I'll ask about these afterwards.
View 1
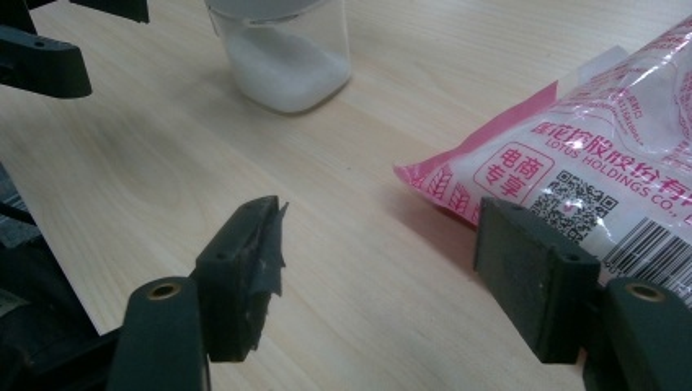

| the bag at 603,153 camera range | 132 millimetres |
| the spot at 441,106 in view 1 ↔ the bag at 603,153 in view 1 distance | 123 millimetres |
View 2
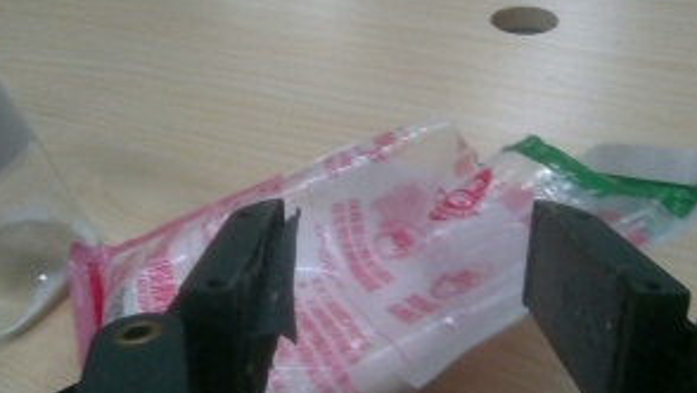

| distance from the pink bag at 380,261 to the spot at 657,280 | 110 millimetres |
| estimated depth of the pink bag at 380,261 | 175 millimetres |
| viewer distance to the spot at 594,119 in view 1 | 143 millimetres |
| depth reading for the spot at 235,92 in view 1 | 280 millimetres |
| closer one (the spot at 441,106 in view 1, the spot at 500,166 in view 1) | the spot at 500,166 in view 1 |
